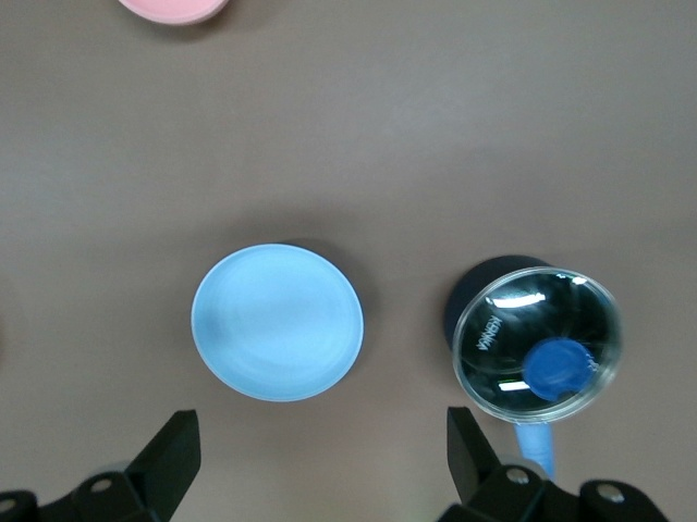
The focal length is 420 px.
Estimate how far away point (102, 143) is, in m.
0.47
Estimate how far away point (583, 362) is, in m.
0.39
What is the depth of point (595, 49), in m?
0.44
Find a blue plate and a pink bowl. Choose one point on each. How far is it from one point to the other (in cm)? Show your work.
Blue plate: at (277, 315), depth: about 50.9 cm
Pink bowl: at (172, 16), depth: about 42.3 cm
Difference across the image: about 32.7 cm
Depth difference = 50.9 - 42.3 = 8.6 cm
Total distance = sqrt(difference across the image^2 + depth difference^2) = sqrt(32.7^2 + 8.6^2) = 33.8 cm
